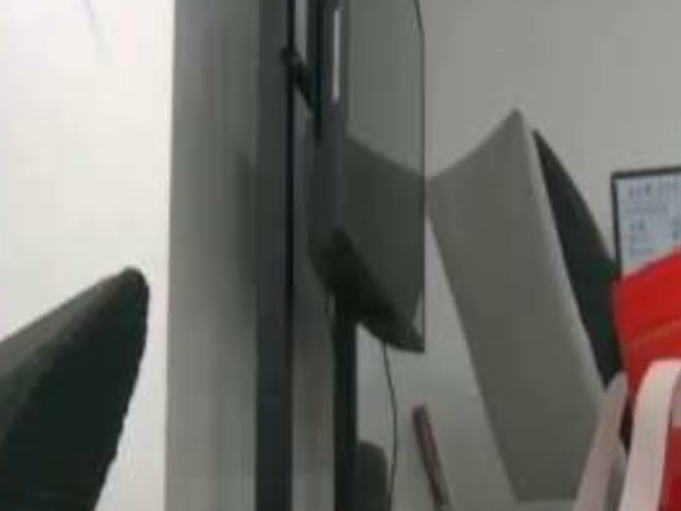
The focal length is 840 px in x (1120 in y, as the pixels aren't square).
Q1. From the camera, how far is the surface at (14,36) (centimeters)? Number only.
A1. 109.7

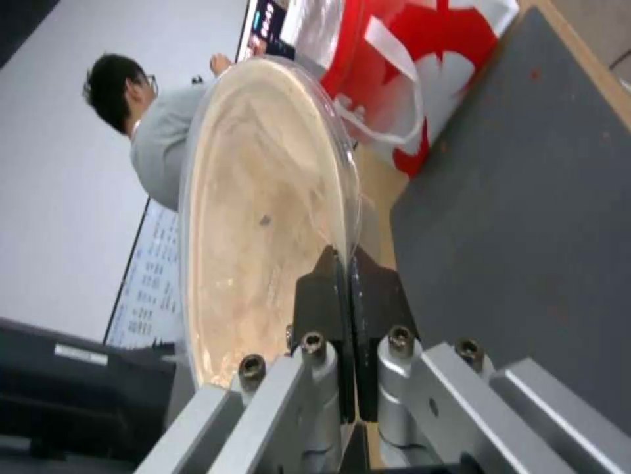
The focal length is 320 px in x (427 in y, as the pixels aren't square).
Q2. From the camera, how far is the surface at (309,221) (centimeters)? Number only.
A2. 16.7

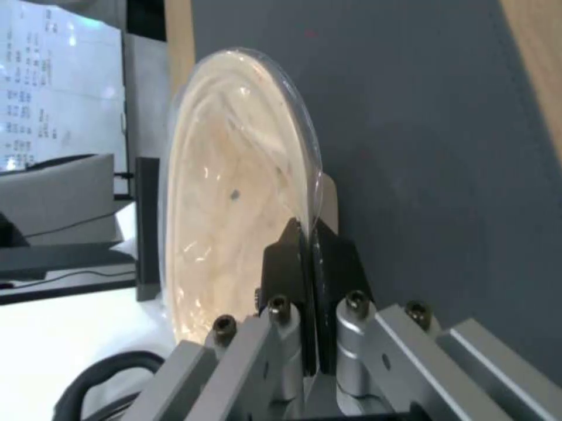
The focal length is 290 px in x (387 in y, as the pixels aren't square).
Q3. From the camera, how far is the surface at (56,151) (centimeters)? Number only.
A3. 214.8

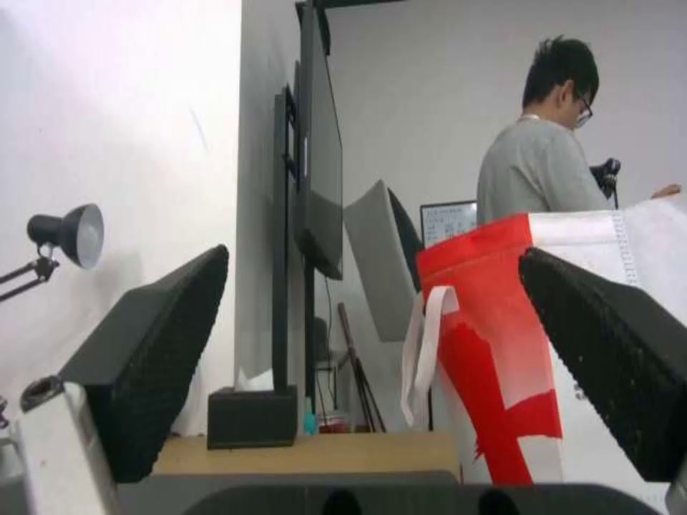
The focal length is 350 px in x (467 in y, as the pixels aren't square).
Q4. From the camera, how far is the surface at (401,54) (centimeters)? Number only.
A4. 317.7

